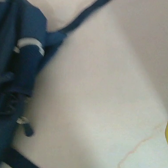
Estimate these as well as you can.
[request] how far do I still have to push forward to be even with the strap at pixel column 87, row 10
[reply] It's 12.7in.
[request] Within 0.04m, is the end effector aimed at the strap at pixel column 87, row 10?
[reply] Yes.
